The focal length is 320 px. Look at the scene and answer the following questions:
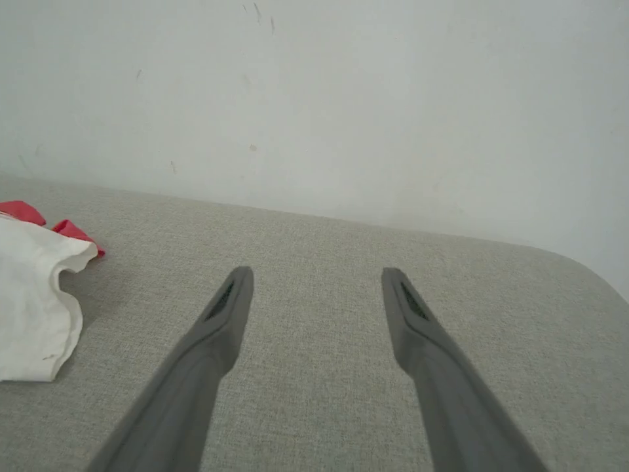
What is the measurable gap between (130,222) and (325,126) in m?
0.266

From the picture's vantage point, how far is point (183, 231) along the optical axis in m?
0.327

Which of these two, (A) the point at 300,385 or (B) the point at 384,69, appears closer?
(A) the point at 300,385

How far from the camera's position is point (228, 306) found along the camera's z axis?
0.294 ft

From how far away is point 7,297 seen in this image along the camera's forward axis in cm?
19.9

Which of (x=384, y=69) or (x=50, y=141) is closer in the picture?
(x=384, y=69)

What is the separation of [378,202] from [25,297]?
413 mm

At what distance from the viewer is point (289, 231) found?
0.355 metres

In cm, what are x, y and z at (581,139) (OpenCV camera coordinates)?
(34.9, -12.7, 40.6)

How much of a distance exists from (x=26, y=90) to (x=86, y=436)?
52.2 centimetres

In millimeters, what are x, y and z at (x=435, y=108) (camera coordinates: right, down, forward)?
(154, -163, 408)

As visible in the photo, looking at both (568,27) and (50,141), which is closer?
(568,27)

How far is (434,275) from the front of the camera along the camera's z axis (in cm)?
31.3

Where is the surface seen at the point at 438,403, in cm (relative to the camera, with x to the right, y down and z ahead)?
(2.5, 3.5, 6.6)

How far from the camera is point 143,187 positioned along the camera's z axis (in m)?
0.520

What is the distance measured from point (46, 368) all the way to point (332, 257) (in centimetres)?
22.5

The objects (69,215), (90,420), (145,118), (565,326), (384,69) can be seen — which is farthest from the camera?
(145,118)

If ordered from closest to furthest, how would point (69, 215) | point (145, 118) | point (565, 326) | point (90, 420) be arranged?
point (90, 420) → point (565, 326) → point (69, 215) → point (145, 118)

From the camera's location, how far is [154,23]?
1.275 feet

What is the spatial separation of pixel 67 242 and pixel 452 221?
1.547 feet

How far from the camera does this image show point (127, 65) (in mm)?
419

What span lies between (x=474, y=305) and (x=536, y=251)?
206 millimetres

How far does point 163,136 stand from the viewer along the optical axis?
1.541 ft
